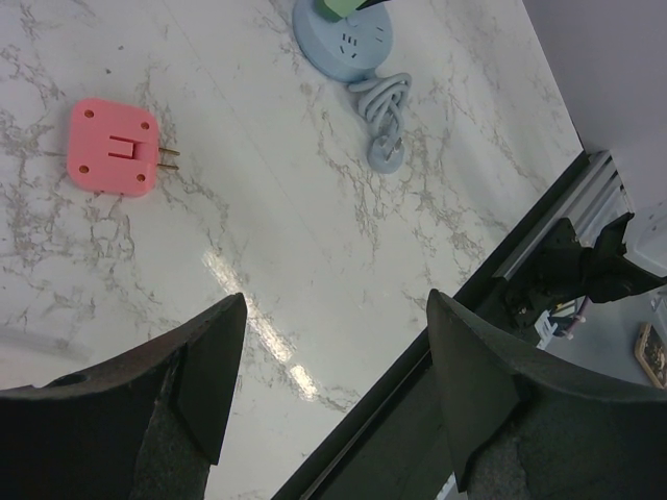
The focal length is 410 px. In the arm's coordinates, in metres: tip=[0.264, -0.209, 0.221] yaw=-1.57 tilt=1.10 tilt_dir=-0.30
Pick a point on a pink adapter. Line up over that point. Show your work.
Pink adapter: pixel (115, 148)
Spot straight below the gripper: (206, 306)
Gap right in the picture ≈ -0.074 m
Gap up in the picture ≈ 0.111 m
Picture right, in the arm's axes = (cos(yaw), sin(yaw)) = (cos(-1.57), sin(-1.57)) = (0.001, -1.000)
Picture up, in the arm's axes = (-sin(yaw), cos(yaw)) = (1.000, 0.001)
Move = gap right · picture right + gap up · picture up = -0.074 · (0.001, -1.000) + 0.111 · (1.000, 0.001) = (0.111, 0.074) m
Target = tip + move = (0.264, -0.209) + (0.111, 0.074) = (0.375, -0.135) m
Distance to move = √(0.111² + 0.074²) = 0.133 m
Already lined up (within 0.02 m)? 0.133 ≥ 0.02, so no
